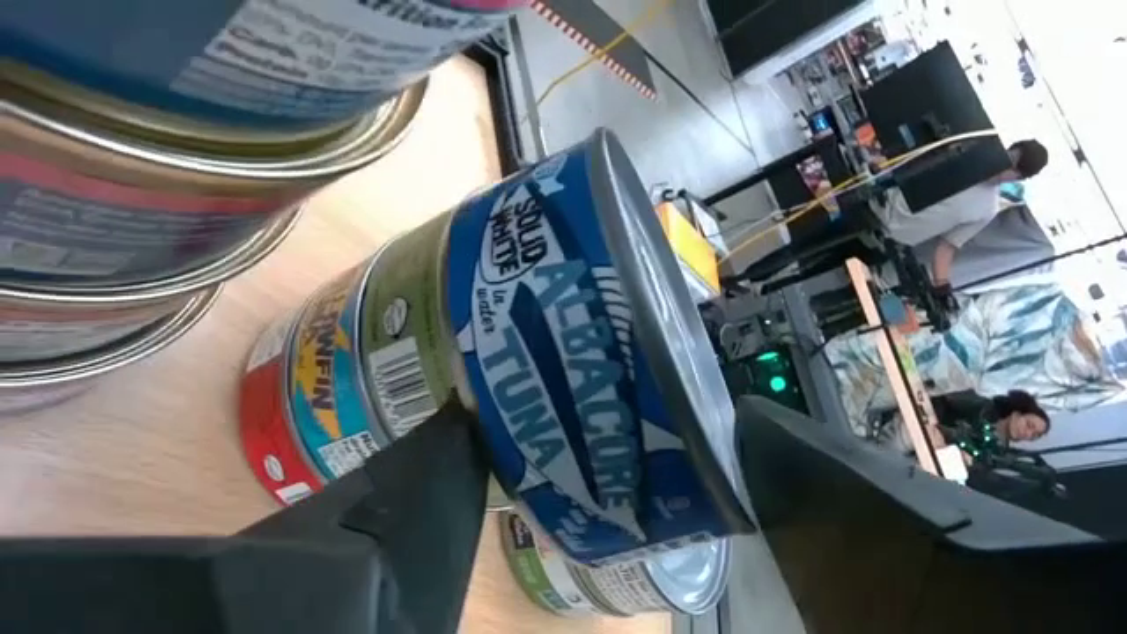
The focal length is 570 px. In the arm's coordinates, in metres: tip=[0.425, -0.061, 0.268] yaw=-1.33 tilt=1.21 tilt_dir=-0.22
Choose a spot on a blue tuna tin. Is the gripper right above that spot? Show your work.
Blue tuna tin: at (564, 405)
Going straight down, the gripper lands at: (298, 536)
Gap right in the picture ≈ -0.023 m (measured parallel to the ground, though from here the point appears right of the landing spot)
Gap up in the picture ≈ -0.007 m (measured parallel to the ground, though from here the point appears above the landing spot)
Picture right, in the arm's axes = (cos(yaw), sin(yaw)) = (cos(-1.33), sin(-1.33)) = (0.238, -0.971)
Picture up, in the arm's axes = (-sin(yaw), cos(yaw)) = (0.971, 0.238)
Move = gap right · picture right + gap up · picture up = -0.023 · (0.238, -0.971) + (-0.007) · (0.971, 0.238) = (-0.012, 0.021) m
New position = tip + move = (0.425, -0.061) + (-0.012, 0.021) = (0.413, -0.040) m
Length of the move = √((-0.012)² + 0.021²) = 0.024 m
Lined up (within 0.02 m)? 0.024 ≥ 0.02, so no
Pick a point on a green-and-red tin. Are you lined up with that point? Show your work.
Green-and-red tin: at (326, 414)
Going straight down, the gripper lands at: (298, 536)
Gap right in the picture ≈ -0.025 m (measured parallel to the ground, though from here the point appears right of the landing spot)
Gap up in the picture ≈ 0.014 m
Picture right, in the arm's axes = (cos(yaw), sin(yaw)) = (cos(-1.33), sin(-1.33)) = (0.238, -0.971)
Picture up, in the arm's axes = (-sin(yaw), cos(yaw)) = (0.971, 0.238)
Move = gap right · picture right + gap up · picture up = -0.025 · (0.238, -0.971) + 0.014 · (0.971, 0.238) = (0.008, 0.028) m
New position = tip + move = (0.425, -0.061) + (0.008, 0.028) = (0.433, -0.033) m
Length of the move = √(0.008² + 0.028²) = 0.029 m
Lined up (within 0.02 m)? 0.029 ≥ 0.02, so no
